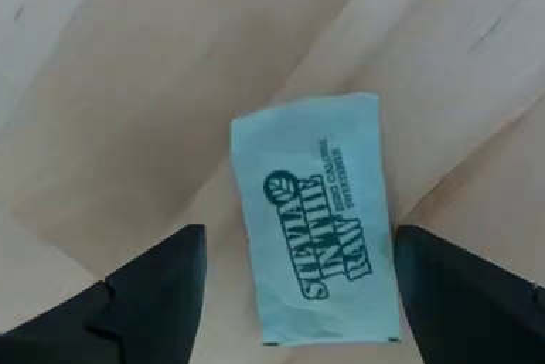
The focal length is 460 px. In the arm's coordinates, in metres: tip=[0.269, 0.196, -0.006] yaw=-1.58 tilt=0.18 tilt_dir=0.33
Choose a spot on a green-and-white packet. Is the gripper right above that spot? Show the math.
Green-and-white packet: pixel (305, 145)
Spot straight below the gripper: (286, 243)
Gap right in the picture ≈ 0.004 m
Gap up in the picture ≈ 0.024 m
Picture right, in the arm's axes = (cos(yaw), sin(yaw)) = (cos(-1.58), sin(-1.58)) = (-0.009, -1.000)
Picture up, in the arm's axes = (-sin(yaw), cos(yaw)) = (1.000, -0.009)
Move = gap right × picture right + gap up × picture up = 0.004 × (-0.009, -1.000) + 0.024 × (1.000, -0.009) = (0.024, -0.004) m
Target = tip + move = (0.269, 0.196) + (0.024, -0.004) = (0.293, 0.192) m
Length of the move = √(0.024² + (-0.004)²) = 0.024 m
Lined up (within 0.02 m)? 0.024 ≥ 0.02, so no
